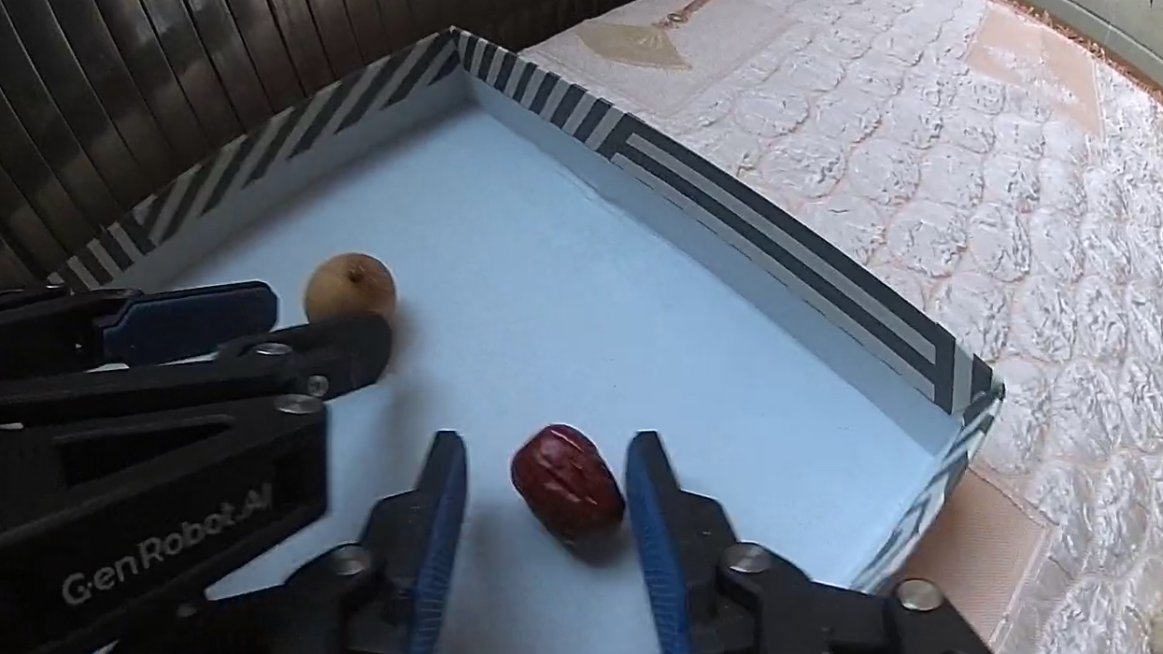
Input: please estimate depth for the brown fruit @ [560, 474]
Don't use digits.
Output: Eleven centimetres.
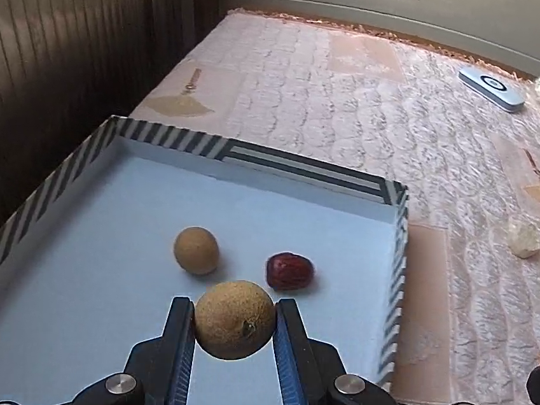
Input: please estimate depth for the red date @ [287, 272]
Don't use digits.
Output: Twenty-two centimetres.
